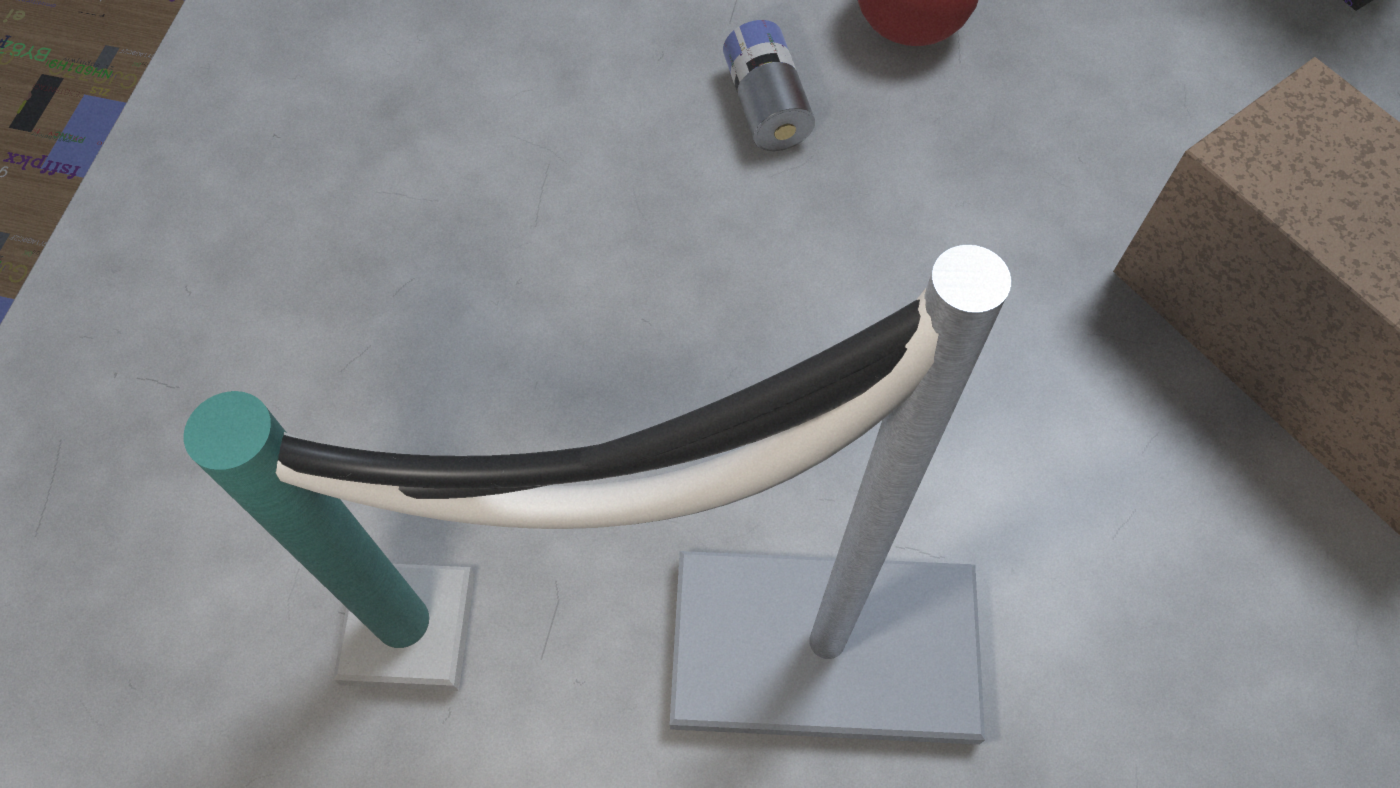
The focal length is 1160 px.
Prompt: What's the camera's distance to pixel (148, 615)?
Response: ~50.2 centimetres

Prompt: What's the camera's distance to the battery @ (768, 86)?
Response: ~58.7 centimetres

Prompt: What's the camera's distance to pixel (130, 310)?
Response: ~56.8 centimetres

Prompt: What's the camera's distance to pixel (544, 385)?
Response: ~55.0 centimetres

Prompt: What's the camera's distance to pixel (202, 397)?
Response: ~54.8 centimetres

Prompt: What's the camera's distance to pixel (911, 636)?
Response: ~48.2 centimetres

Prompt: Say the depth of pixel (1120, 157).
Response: ~60.7 centimetres

